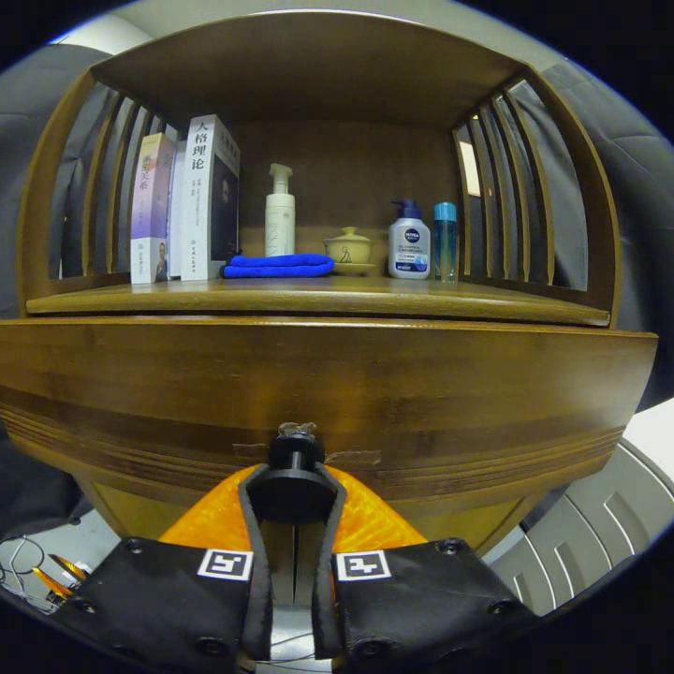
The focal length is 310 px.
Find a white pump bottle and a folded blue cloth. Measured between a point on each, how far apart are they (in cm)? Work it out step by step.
White pump bottle: at (280, 214), depth ≈ 38.5 cm
Folded blue cloth: at (277, 266), depth ≈ 35.6 cm
Offset across the image ≈ 9.8 cm
Depth offset = 38.5 - 35.6 = 2.9 cm
Distance = √(offset across the image² + depth offset²) = √(9.8² + 2.9²) = 10.2 cm
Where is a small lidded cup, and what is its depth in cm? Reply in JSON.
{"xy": [348, 250], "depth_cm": 40.5}
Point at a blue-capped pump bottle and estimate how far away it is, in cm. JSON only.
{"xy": [409, 242], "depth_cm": 39.3}
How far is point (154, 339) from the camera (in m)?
0.134
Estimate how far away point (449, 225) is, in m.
0.378
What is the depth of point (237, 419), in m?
0.144
